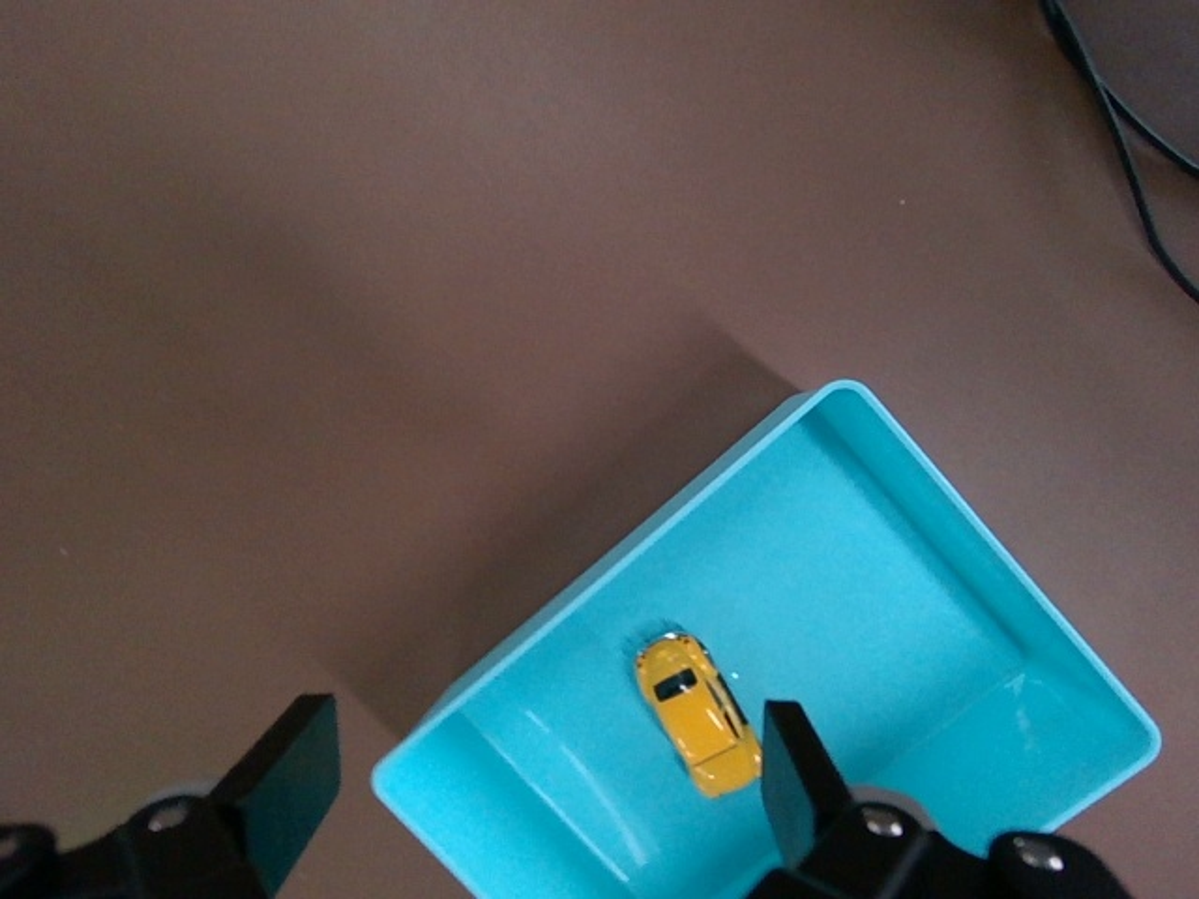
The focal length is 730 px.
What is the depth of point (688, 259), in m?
0.424
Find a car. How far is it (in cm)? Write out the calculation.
Pixel: (680, 682)
Opposite edges: (655, 640), (741, 787)
Apparent size = sqrt((741 - 655)^2 + (787 - 640)^2) = 170 px
Actual size: about 10.1 cm
Distance from the camera = focal length * actual size / apparent size = 730 * 10.1 / 170 = 43.4 cm
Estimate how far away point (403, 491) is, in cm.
45.6
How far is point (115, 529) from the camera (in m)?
0.474
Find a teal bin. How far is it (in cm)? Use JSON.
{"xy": [838, 579], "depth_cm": 44.1}
